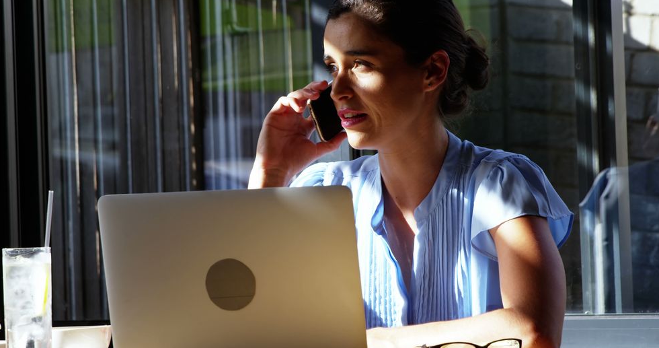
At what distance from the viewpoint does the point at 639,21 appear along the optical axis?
7.35 ft

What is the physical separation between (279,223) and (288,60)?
7.25 feet

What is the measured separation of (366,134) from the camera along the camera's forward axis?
1744 millimetres

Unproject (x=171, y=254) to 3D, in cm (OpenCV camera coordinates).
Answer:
(-20, 10, 103)

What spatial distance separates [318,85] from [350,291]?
37.0 inches

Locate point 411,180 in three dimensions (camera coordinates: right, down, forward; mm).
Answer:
(181, 13, 1811)

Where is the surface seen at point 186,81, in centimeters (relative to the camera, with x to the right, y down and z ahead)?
(-58, -37, 330)

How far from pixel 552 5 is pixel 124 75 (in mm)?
1673

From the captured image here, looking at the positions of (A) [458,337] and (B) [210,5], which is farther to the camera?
(B) [210,5]

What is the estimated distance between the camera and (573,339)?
86.4 inches

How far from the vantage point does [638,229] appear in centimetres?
225

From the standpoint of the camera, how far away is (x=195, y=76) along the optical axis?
328cm

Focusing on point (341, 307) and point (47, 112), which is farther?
point (47, 112)

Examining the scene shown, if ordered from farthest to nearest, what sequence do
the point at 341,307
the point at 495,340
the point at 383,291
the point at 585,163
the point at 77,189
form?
the point at 77,189
the point at 585,163
the point at 383,291
the point at 495,340
the point at 341,307

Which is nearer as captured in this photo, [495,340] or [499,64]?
[495,340]

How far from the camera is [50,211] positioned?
45.7 inches

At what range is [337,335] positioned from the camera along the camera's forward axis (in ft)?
3.31

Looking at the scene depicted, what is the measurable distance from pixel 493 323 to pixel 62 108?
2.06 metres

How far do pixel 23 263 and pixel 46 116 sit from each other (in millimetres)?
1599

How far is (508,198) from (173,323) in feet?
2.47

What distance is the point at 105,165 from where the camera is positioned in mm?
3012

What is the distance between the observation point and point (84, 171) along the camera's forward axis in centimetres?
293

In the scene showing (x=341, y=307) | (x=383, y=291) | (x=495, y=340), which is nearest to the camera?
(x=341, y=307)
